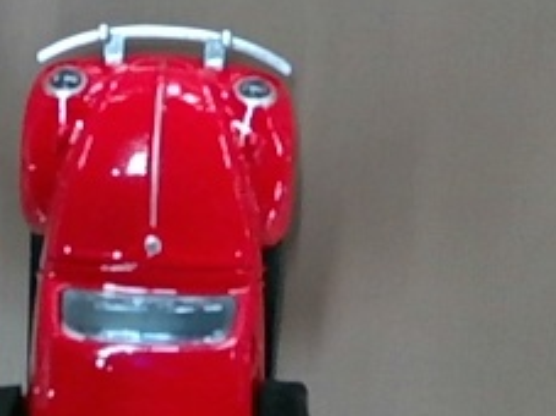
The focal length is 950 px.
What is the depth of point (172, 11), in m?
0.161
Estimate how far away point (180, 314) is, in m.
0.138
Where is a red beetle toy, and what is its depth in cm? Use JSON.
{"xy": [157, 152], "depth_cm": 14.0}
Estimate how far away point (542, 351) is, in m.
0.167
